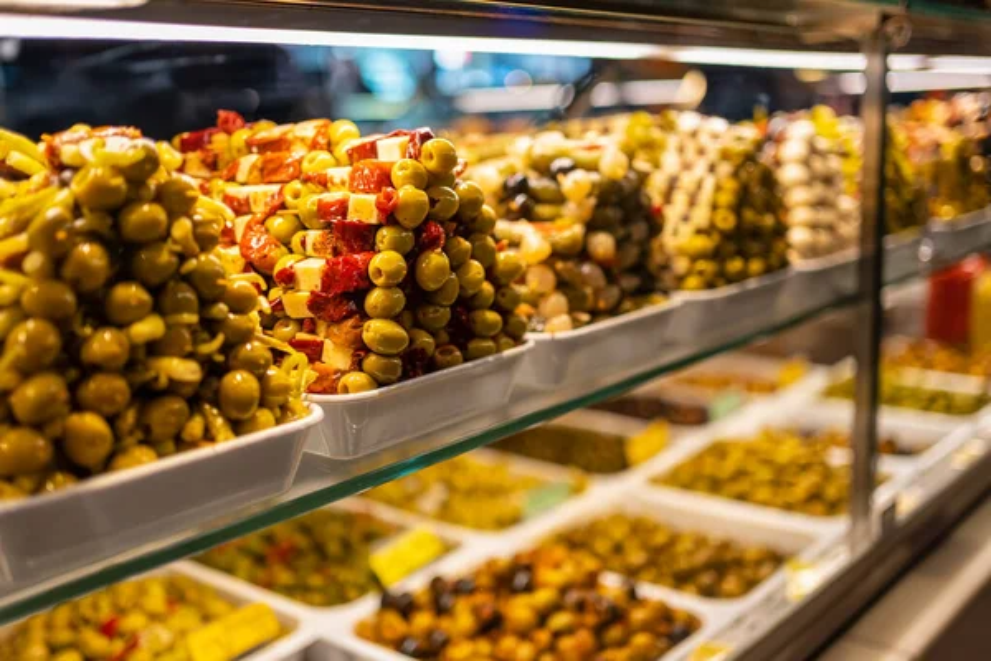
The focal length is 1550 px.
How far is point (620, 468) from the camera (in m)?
1.572
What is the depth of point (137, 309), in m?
0.771
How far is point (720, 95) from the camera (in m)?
1.336
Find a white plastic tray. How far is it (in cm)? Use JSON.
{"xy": [417, 405], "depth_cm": 90.2}
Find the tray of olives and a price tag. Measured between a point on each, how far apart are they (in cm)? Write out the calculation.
Tray of olives: at (682, 546), depth ≈ 141.4 cm
Price tag: at (405, 554), depth ≈ 135.8 cm
Gap across the image ≈ 25.0 cm
Depth gap = 141.4 - 135.8 = 5.6 cm
Distance = √(gap across the image² + depth gap²) = √(25.0² + 5.6²) = 25.6 cm
